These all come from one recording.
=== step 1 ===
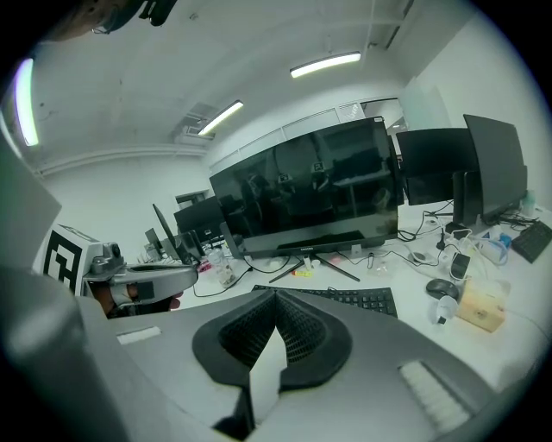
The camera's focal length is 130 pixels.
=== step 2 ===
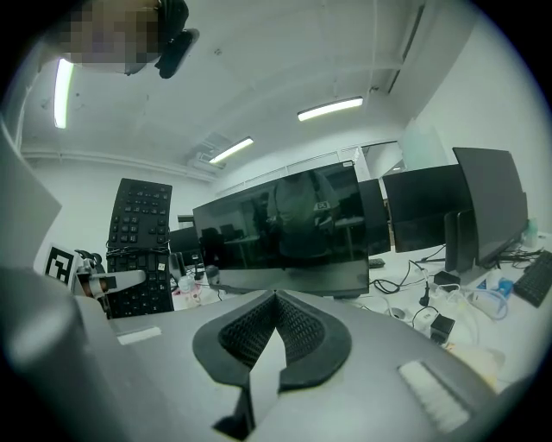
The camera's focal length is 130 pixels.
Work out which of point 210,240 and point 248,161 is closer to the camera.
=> Point 210,240.
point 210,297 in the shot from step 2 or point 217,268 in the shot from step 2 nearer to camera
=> Point 217,268 in the shot from step 2.
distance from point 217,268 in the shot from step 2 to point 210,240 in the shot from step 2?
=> Around 120 mm.
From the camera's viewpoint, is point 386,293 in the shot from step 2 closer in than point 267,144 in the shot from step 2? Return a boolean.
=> True
